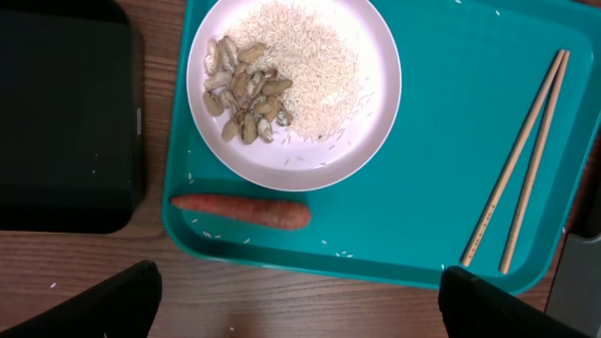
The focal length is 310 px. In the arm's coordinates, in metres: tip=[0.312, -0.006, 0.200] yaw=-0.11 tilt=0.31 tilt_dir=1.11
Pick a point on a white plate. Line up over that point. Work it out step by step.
White plate: at (299, 165)
Spot straight below the gripper: (277, 170)
Offset right in the picture ≈ 0.021 m
Offset up in the picture ≈ 0.005 m
Picture right, in the arm's axes = (cos(yaw), sin(yaw)) = (cos(-0.11), sin(-0.11)) = (0.994, -0.110)
Picture up, in the arm's axes = (-sin(yaw), cos(yaw)) = (0.110, 0.994)
Move = offset right × picture right + offset up × picture up = 0.021 × (0.994, -0.110) + 0.005 × (0.110, 0.994) = (0.021, 0.003) m
Target = tip + move = (0.312, -0.006) + (0.021, 0.003) = (0.333, -0.003) m
Length of the move = √(0.021² + 0.003²) = 0.021 m
Lined up already (within 0.02 m)? 0.021 ≥ 0.02, so no
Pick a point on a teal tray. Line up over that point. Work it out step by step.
Teal tray: at (395, 216)
Spot straight below the gripper: (277, 170)
Offset right in the picture ≈ 0.123 m
Offset up in the picture ≈ -0.050 m
Picture right, in the arm's axes = (cos(yaw), sin(yaw)) = (cos(-0.11), sin(-0.11)) = (0.994, -0.110)
Picture up, in the arm's axes = (-sin(yaw), cos(yaw)) = (0.110, 0.994)
Move = offset right × picture right + offset up × picture up = 0.123 × (0.994, -0.110) + (-0.050) × (0.110, 0.994) = (0.117, -0.063) m
Target = tip + move = (0.312, -0.006) + (0.117, -0.063) = (0.429, -0.069) m
Length of the move = √(0.117² + (-0.063)²) = 0.133 m
Lined up already (within 0.02 m)? 0.133 ≥ 0.02, so no
